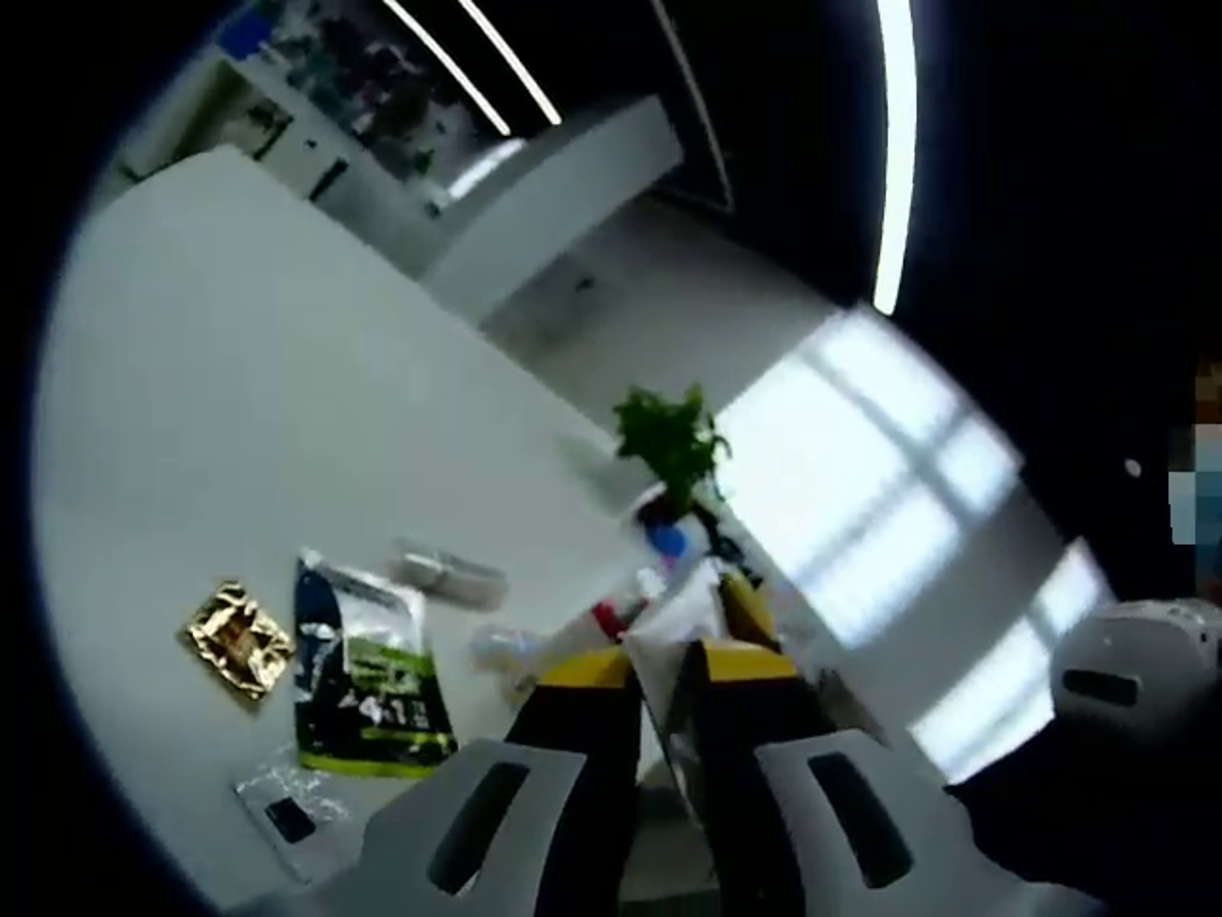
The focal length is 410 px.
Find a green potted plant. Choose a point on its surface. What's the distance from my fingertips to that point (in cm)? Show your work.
Where the fingertips would meet: pixel (644, 629), depth: about 12.4 cm
Green potted plant: pixel (673, 438), depth: about 110.4 cm
Ahead = object depth - fingertip depth = 110.4 - 12.4 = 98.0 cm
Right of the fingertips: about 5.8 cm
Down from the fingertips: about -14.1 cm
Straight-line distance = sqrt(ahead^2 + right^2 + down^2) = sqrt(98.0^2 + 5.8^2 + (-14.1)^2) = 99.2 cm
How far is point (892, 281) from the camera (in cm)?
184.4
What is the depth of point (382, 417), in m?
0.41
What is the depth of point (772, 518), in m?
2.27
